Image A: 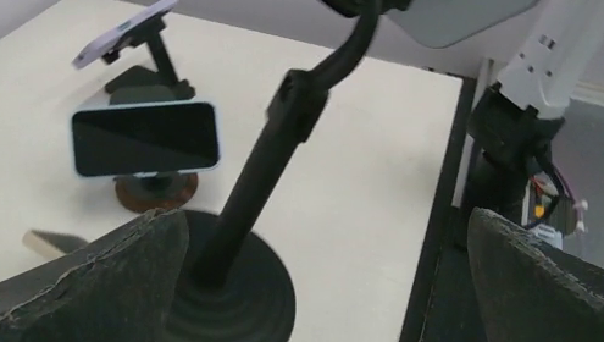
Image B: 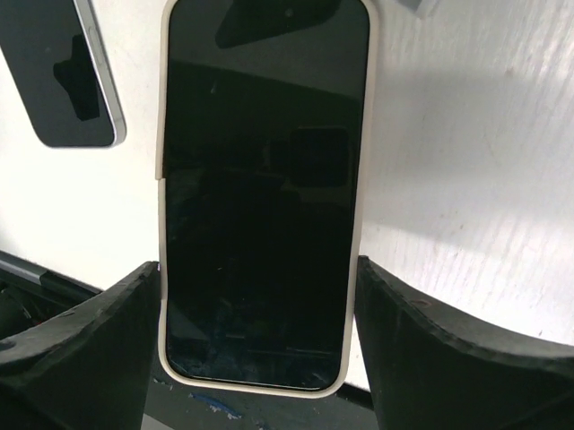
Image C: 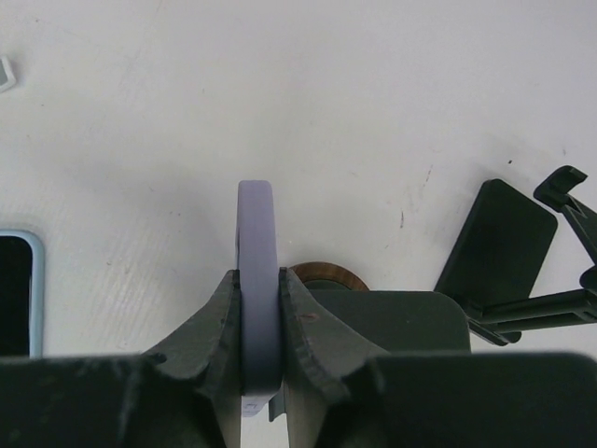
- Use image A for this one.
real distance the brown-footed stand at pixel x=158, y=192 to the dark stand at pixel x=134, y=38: 20.3 cm
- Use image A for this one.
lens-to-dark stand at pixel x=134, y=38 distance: 66.3 cm
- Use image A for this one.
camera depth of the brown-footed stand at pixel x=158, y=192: 60.5 cm
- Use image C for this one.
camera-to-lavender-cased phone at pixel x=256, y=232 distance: 13.3 cm
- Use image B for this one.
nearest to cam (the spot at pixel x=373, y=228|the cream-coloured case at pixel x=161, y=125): the cream-coloured case at pixel x=161, y=125
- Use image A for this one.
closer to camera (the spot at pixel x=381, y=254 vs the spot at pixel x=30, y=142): the spot at pixel x=381, y=254
